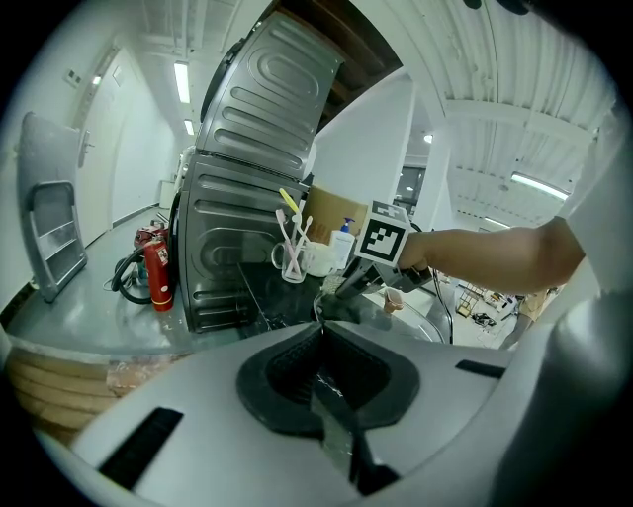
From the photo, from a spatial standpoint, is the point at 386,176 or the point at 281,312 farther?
the point at 386,176

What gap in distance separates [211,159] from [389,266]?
0.644 meters

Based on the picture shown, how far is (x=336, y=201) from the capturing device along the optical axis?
0.824 m

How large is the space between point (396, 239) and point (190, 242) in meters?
0.681

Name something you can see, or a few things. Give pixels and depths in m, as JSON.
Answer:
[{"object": "lid", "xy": [394, 298], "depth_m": 0.275}]

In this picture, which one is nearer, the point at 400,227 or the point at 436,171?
the point at 400,227

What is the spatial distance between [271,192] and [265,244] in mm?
244

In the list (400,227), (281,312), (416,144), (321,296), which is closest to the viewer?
(400,227)

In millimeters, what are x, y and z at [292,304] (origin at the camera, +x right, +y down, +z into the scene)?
(-54, 113, 294)

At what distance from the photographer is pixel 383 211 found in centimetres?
20.8

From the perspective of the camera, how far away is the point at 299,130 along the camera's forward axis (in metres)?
0.580

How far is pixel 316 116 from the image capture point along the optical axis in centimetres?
59.9

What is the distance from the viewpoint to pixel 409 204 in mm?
5117

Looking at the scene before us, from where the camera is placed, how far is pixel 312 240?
96.8cm

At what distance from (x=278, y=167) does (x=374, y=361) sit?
27.85 inches

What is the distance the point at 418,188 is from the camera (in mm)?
4794

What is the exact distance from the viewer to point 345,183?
1.543 m

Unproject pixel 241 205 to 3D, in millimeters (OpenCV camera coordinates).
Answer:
(-317, -183, 563)
